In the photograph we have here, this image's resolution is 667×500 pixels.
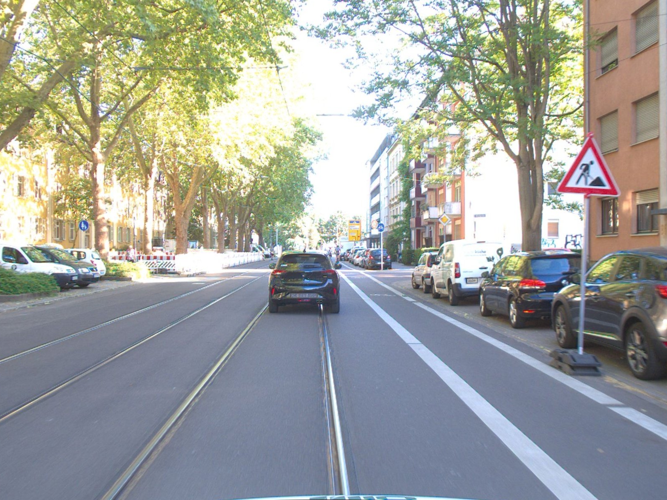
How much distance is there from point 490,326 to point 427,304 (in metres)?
5.57

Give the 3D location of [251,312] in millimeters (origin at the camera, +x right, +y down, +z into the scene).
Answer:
(-1933, 1408, 15797)

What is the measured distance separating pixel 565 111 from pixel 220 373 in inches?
1155

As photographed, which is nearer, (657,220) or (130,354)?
(130,354)

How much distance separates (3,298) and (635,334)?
1744cm

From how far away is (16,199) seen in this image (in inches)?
1951

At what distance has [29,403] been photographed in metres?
6.75

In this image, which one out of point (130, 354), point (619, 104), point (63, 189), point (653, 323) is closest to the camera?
point (653, 323)

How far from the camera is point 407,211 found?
243 ft

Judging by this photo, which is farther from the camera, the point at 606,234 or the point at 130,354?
the point at 606,234

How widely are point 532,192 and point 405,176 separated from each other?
48280 mm

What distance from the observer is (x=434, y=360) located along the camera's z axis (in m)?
9.35

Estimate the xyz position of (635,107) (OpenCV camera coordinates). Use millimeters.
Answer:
(10266, -4609, 22950)

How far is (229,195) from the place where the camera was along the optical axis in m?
76.2

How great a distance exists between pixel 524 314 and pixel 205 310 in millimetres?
7704

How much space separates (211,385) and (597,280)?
5.89 m

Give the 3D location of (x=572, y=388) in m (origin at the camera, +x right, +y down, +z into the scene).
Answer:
(2.68, 1.49, 7.58)

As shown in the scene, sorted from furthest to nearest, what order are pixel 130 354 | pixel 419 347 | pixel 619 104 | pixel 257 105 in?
pixel 257 105 → pixel 619 104 → pixel 419 347 → pixel 130 354

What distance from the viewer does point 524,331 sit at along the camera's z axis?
1268 centimetres

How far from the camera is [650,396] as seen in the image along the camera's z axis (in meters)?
7.36

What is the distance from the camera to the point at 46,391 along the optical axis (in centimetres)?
731

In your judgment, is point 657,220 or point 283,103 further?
point 283,103

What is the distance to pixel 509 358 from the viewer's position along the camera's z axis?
9.61 meters
